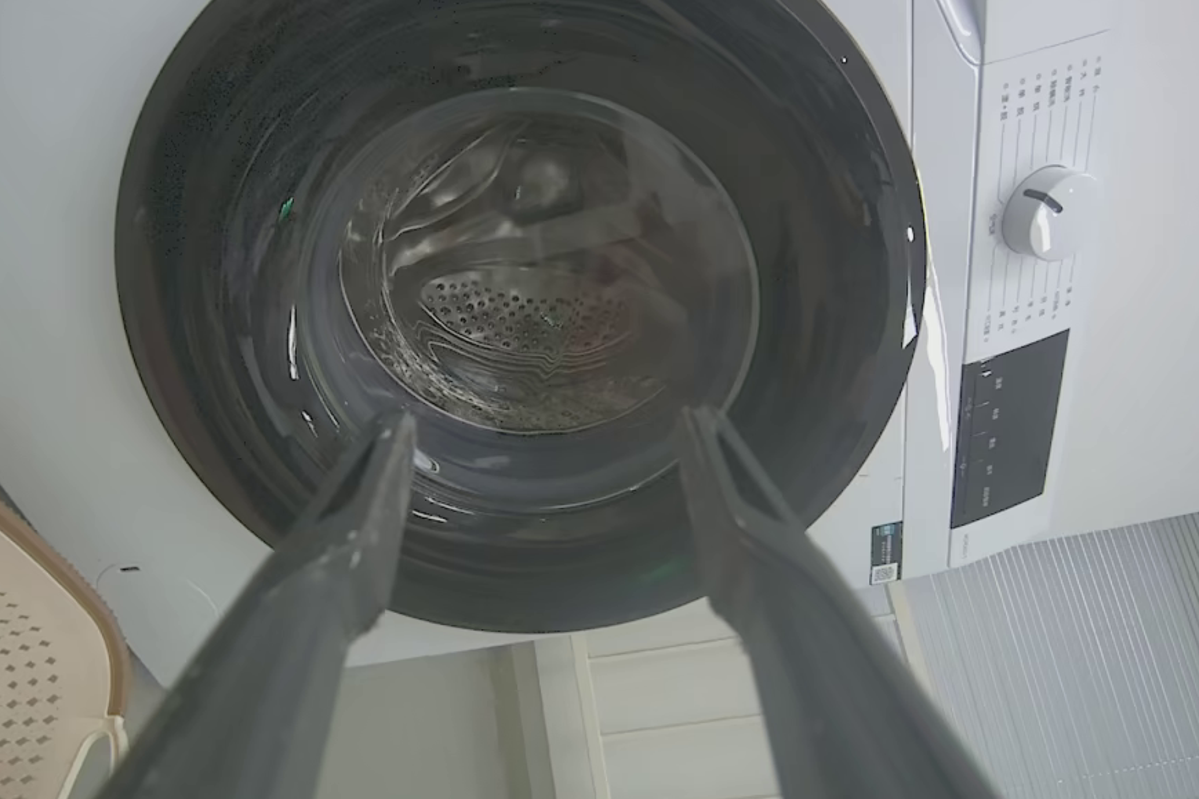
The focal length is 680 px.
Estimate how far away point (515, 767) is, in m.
1.76
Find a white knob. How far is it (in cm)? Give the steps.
Pixel: (1049, 217)
Endpoints: (1038, 257), (1065, 168)
Apparent span = √((1065 − 1038)² + (257 − 168)²) = 93 px
Real span ≈ 5.7 cm
Distance from the camera = focal length × real span ÷ apparent span = 680 × 5.7 ÷ 93 = 41.7 cm
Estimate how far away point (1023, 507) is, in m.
0.57
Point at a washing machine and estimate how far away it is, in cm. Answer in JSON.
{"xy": [527, 175], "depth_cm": 44.6}
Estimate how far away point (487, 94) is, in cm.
39.2
